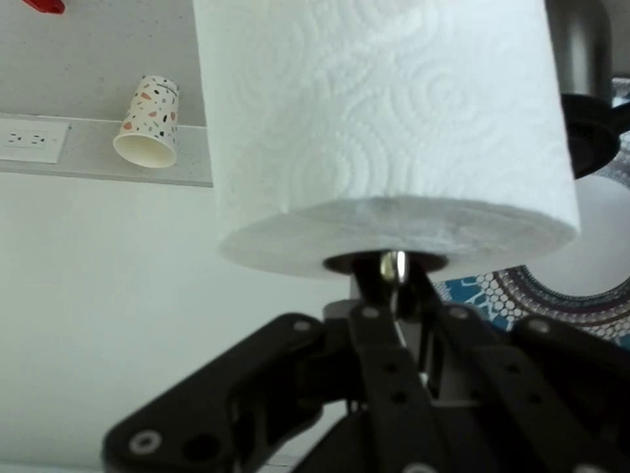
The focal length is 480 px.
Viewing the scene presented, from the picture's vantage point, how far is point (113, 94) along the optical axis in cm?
75.7

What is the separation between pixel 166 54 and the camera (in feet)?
2.182

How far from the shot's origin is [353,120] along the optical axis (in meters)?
0.107

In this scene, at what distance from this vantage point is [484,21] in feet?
0.372

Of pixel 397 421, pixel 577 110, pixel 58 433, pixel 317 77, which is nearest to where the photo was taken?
pixel 397 421

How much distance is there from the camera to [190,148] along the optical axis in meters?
0.813

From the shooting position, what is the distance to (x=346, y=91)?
0.108 meters

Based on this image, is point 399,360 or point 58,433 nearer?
point 399,360

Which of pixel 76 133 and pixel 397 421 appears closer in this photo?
pixel 397 421

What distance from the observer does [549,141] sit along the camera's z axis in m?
0.122

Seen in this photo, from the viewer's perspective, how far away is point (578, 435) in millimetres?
78

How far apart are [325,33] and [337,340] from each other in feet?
0.244

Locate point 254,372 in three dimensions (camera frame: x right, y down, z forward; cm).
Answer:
(-1.3, 2.9, 10.2)

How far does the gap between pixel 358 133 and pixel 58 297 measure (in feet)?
2.395

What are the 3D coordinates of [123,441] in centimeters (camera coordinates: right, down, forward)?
(-3.3, 3.5, 8.2)

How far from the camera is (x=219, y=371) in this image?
0.101 metres

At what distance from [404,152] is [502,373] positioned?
50 mm

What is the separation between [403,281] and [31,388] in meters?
0.702

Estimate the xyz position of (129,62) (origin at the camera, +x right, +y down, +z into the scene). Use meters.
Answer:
(-0.266, -0.249, 0.682)

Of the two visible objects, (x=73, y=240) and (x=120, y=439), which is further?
(x=73, y=240)

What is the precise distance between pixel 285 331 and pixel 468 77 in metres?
0.073

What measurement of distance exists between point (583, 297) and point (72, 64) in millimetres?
803

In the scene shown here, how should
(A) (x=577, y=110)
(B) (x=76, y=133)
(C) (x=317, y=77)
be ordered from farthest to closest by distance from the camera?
(B) (x=76, y=133)
(A) (x=577, y=110)
(C) (x=317, y=77)
